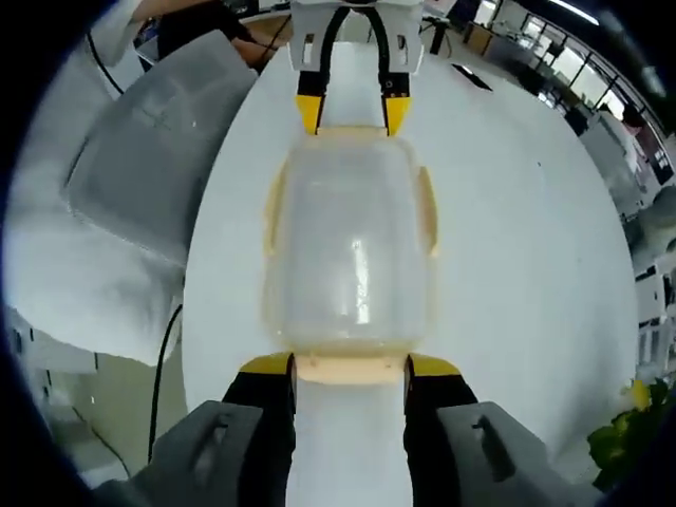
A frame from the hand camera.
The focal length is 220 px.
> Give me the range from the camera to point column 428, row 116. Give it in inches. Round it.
~12 inches
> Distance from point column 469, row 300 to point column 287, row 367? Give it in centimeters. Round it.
~20 centimeters
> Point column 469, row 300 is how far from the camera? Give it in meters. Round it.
~0.21 meters
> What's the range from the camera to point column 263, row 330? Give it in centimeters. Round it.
~19 centimeters
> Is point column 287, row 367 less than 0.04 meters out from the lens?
No
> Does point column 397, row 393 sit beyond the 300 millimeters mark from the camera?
No
